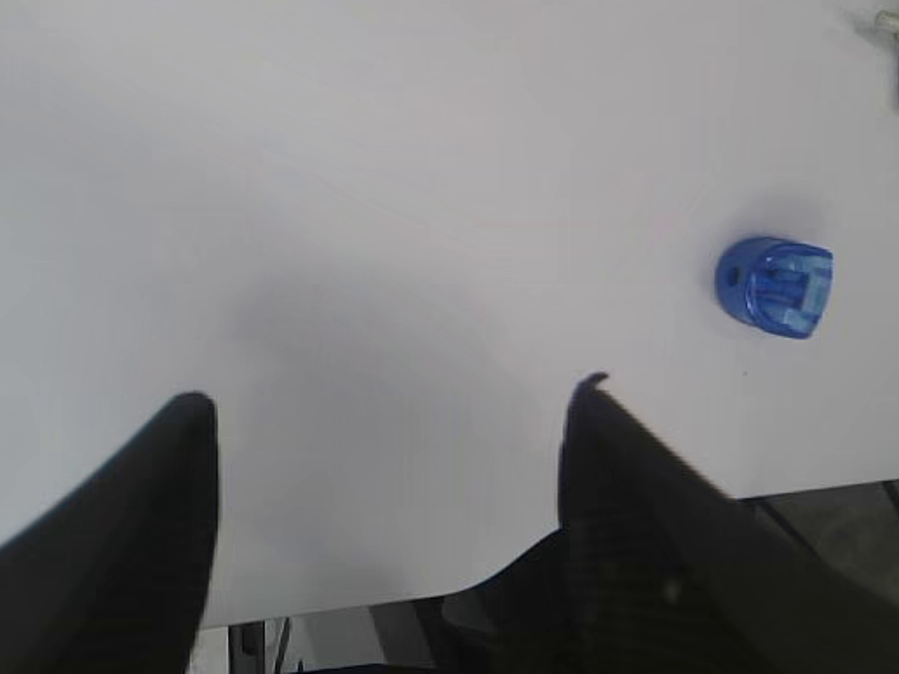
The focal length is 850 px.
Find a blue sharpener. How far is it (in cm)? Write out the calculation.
Position in the image: (774, 284)
Edge pixels: (760, 329), (783, 237)
Size in pixels = sqrt((783 - 760)^2 + (329 - 237)^2) = 95 px
True size ≈ 3.6 cm
Depth = focal length * true size / size in pixels = 850 * 3.6 / 95 = 32.2 cm
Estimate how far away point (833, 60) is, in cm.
32.9
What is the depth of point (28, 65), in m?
0.276
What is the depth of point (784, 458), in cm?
35.0
